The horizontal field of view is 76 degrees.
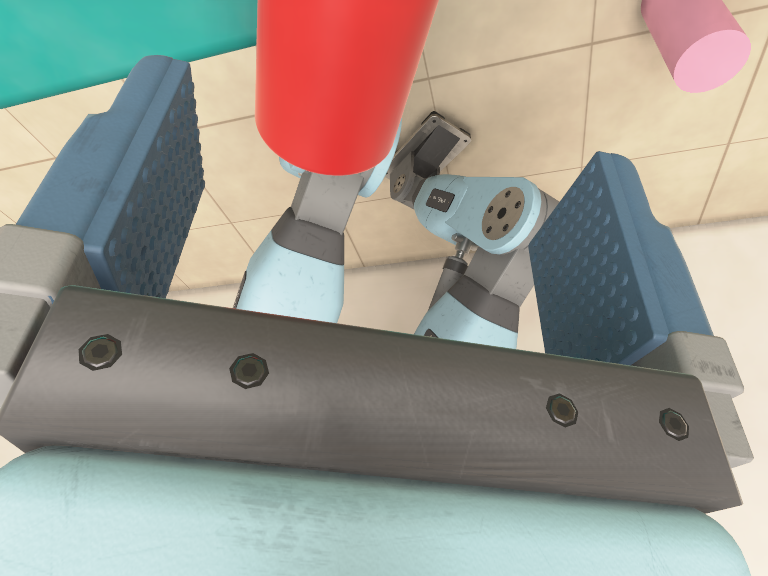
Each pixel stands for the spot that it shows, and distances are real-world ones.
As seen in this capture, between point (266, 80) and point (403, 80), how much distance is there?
0.198 ft

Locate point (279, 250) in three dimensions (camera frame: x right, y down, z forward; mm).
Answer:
(-138, -50, 653)

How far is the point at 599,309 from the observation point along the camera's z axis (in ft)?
0.36

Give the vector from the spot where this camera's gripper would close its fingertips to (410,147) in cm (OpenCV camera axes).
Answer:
(6.5, -31.8, 109.7)

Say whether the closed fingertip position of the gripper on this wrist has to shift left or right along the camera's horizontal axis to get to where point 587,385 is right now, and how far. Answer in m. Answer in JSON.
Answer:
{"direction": "right", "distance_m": 0.029}

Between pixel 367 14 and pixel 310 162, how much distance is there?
0.08 m

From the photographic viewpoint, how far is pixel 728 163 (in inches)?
49.44

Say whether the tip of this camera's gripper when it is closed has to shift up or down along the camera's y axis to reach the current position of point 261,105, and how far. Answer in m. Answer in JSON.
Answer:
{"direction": "up", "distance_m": 0.055}

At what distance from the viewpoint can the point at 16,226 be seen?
73mm

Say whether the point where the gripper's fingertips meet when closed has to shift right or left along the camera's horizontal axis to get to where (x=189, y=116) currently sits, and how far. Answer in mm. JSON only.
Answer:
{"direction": "left", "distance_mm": 45}

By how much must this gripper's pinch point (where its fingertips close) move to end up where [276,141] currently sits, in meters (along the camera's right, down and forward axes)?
(-0.053, -0.039, 0.109)

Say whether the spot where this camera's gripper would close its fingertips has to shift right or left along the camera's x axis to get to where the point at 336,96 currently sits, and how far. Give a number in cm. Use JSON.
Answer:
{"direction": "left", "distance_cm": 2.1}

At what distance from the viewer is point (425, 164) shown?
1.23 m

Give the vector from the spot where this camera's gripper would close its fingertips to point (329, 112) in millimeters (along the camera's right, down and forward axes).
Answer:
(-25, -45, 86)

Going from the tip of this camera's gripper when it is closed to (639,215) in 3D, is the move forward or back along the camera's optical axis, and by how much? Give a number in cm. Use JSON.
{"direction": "back", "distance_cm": 2.0}

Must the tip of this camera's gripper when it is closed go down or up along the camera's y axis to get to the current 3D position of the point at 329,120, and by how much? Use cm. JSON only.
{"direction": "up", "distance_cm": 4.3}

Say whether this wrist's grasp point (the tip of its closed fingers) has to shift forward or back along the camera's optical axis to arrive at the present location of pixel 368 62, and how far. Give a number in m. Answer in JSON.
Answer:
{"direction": "forward", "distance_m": 0.068}

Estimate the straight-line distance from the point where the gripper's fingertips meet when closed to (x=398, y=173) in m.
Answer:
1.14

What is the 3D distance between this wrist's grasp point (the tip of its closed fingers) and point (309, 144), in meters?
0.11

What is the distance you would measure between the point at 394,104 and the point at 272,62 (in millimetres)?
55
